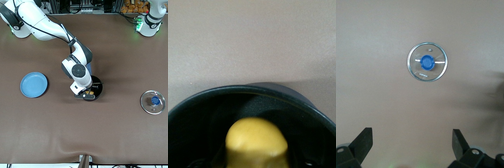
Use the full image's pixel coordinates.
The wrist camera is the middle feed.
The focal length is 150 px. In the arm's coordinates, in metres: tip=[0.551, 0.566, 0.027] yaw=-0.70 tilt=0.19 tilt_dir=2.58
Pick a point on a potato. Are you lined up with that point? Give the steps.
Potato: pixel (256, 152)
Spot straight below the gripper: (257, 147)
Error right in the picture: about 0.008 m
Error up in the picture: about 0.016 m (measured in the arm's xy plane; from this camera angle, the point appears below the landing spot)
Picture right, in the arm's axes = (cos(yaw), sin(yaw)) = (cos(-0.70), sin(-0.70)) = (0.765, -0.644)
Picture up, in the arm's axes = (-sin(yaw), cos(yaw)) = (0.644, 0.765)
Move = error right * picture right + error up * picture up = 0.008 * (0.765, -0.644) + 0.016 * (0.644, 0.765) = (0.016, 0.007) m
Target = tip + move = (0.551, 0.566) + (0.016, 0.007) = (0.567, 0.573) m
Length of the move = sqrt(0.016^2 + 0.007^2) = 0.017 m
Lined up (within 0.02 m)? 0.017 < 0.02, so yes
